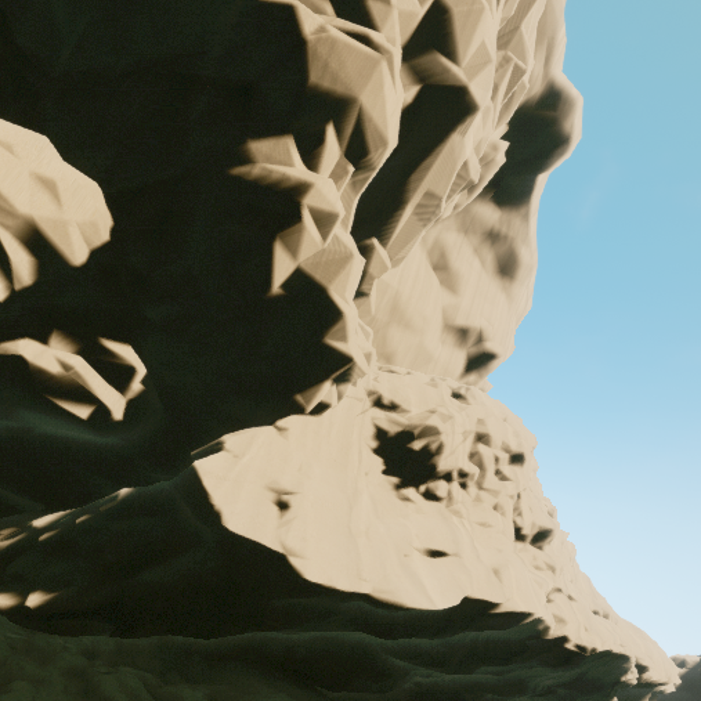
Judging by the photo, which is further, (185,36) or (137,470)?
(137,470)

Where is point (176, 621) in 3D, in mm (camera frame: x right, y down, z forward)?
(-3279, 5116, 7708)

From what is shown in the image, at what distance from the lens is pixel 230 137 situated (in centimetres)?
1135

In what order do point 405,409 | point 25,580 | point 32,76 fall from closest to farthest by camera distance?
point 25,580 < point 32,76 < point 405,409

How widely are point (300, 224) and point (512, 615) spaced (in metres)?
10.8

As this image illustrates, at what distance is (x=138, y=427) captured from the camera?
1210cm

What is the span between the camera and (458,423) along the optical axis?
15.7 m

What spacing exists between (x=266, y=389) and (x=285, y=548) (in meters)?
5.68

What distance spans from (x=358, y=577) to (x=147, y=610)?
396 cm

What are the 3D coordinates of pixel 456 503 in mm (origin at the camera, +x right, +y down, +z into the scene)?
(3314, 4877, 13901)

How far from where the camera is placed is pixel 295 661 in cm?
1588

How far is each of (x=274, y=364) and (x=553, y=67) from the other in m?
22.3

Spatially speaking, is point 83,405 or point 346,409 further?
point 346,409

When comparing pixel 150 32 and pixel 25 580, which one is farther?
pixel 150 32

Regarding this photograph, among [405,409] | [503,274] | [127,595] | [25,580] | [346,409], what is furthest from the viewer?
[503,274]

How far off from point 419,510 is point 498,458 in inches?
168

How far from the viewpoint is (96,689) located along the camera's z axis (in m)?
10.5

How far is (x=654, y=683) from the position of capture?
2169 cm

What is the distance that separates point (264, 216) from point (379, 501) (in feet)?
27.0

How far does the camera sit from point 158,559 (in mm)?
8458

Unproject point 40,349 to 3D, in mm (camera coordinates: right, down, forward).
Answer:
(-7024, -15, 9500)

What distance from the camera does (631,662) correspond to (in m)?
16.9

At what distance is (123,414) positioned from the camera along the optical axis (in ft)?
35.4
